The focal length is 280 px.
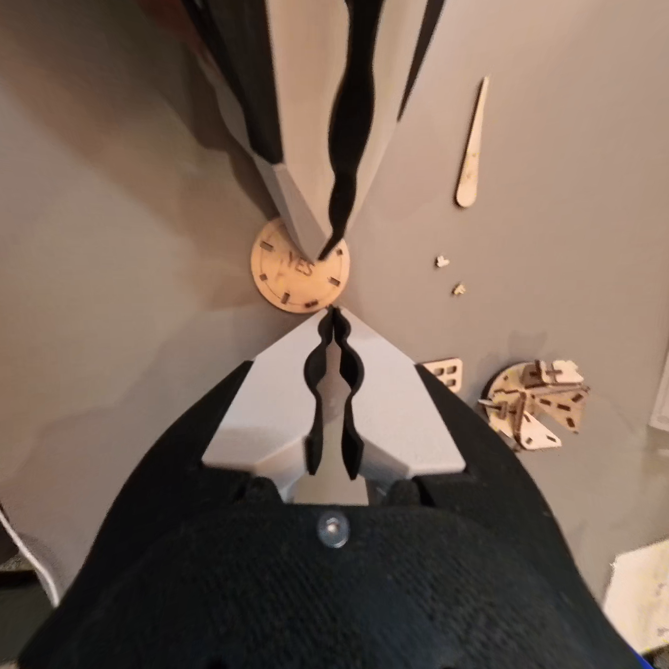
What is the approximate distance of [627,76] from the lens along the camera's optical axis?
0.517 ft

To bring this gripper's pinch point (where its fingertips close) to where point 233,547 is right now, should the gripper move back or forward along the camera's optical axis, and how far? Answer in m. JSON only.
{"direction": "back", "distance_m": 0.105}

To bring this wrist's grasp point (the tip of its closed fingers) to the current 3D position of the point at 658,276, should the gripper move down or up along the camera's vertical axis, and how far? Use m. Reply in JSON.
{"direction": "up", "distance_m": 0.027}

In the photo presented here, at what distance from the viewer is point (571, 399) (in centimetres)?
18.5

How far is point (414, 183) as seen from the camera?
0.503 ft

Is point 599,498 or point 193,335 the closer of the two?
point 193,335

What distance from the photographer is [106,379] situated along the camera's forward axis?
0.152m

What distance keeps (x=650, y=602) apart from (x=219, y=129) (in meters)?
0.636

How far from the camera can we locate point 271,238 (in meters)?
0.146

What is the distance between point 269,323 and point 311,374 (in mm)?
70

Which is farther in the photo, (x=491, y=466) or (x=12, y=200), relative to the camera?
(x=12, y=200)

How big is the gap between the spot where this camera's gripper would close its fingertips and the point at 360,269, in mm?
29

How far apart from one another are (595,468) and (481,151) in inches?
11.14

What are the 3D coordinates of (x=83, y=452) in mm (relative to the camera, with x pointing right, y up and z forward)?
(-143, -67, 160)

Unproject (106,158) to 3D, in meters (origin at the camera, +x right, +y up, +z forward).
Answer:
(-0.102, 0.078, 0.125)

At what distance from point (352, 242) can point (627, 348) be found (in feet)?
0.763

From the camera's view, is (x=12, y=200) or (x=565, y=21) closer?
(x=12, y=200)

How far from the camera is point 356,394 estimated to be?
8.3cm

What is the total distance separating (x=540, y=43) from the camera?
145mm

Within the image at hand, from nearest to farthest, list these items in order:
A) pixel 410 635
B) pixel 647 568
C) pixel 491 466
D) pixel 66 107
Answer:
pixel 410 635, pixel 491 466, pixel 66 107, pixel 647 568

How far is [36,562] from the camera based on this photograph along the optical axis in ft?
0.543

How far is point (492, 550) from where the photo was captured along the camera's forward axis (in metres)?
0.047

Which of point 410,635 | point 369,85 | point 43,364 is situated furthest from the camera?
point 43,364

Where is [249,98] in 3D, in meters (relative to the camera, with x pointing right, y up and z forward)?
(-0.021, 0.057, 0.068)

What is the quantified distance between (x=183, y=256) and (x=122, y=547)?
12.6 cm

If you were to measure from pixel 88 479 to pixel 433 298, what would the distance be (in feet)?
0.765

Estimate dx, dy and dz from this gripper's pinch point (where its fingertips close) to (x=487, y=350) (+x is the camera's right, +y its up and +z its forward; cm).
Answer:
(10.5, -2.5, 4.0)
